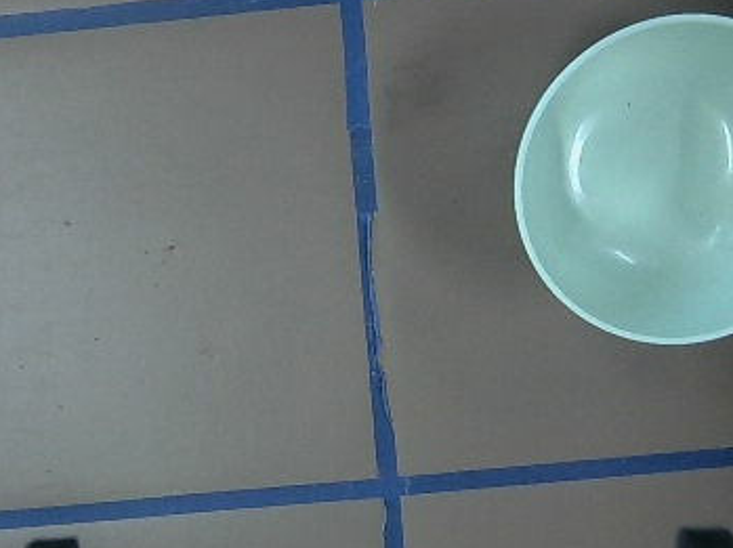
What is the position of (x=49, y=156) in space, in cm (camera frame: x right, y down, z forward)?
(-14.7, -5.4, 44.2)

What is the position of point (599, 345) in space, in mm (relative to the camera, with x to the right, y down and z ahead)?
(111, 34, 479)

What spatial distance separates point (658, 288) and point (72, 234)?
0.881 feet

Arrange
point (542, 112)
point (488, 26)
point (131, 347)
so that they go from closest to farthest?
point (542, 112)
point (488, 26)
point (131, 347)

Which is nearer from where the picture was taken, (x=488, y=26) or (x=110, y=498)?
(x=488, y=26)

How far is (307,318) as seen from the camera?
1.535ft

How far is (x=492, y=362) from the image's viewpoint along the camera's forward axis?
1.568 feet

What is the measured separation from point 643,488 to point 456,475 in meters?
0.09

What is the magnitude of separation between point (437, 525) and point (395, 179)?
0.17m

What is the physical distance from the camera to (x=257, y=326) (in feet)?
1.53

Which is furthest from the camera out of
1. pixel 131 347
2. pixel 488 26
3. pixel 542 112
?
pixel 131 347

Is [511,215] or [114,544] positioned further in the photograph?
[114,544]

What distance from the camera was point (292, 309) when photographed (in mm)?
466

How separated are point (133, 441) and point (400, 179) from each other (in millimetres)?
183

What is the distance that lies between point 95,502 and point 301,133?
8.31 inches

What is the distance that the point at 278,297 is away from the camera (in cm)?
46.4

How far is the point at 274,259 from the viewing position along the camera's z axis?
45.9 cm

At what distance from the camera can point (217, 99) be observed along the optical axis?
0.44m

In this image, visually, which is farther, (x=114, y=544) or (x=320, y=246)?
(x=114, y=544)

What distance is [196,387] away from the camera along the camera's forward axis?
47.4 cm

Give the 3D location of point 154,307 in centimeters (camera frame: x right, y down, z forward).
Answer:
(-10.1, 1.6, 46.3)

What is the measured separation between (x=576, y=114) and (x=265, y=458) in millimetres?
221

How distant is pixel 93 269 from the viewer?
0.46m
